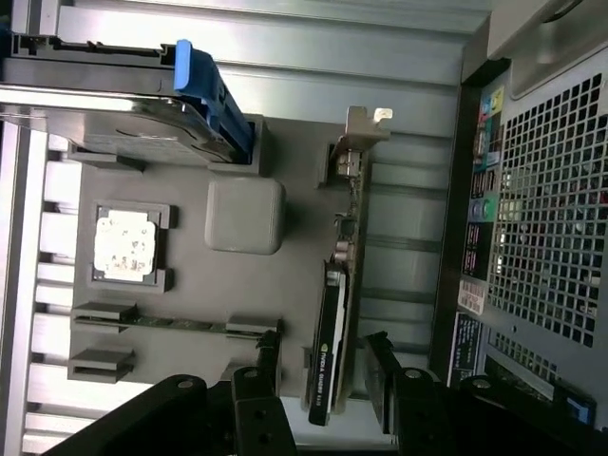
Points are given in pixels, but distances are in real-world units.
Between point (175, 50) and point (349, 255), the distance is 128 mm.
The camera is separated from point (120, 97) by 133 mm.
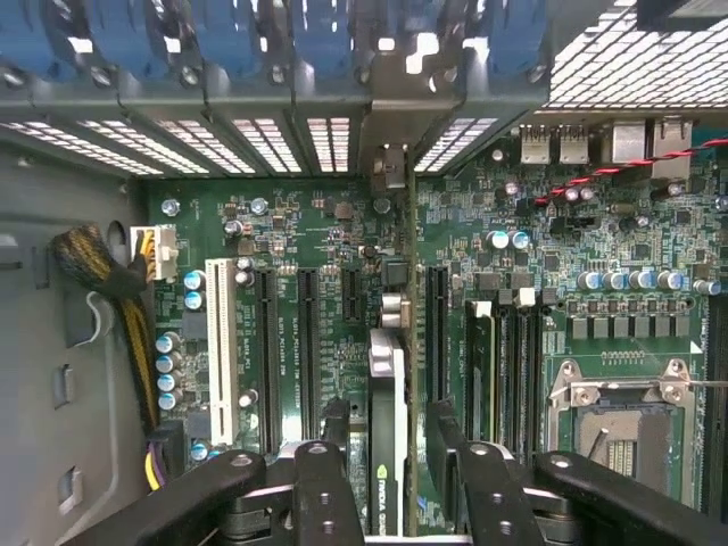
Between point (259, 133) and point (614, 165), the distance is 155 mm.
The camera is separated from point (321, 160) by 177 mm.
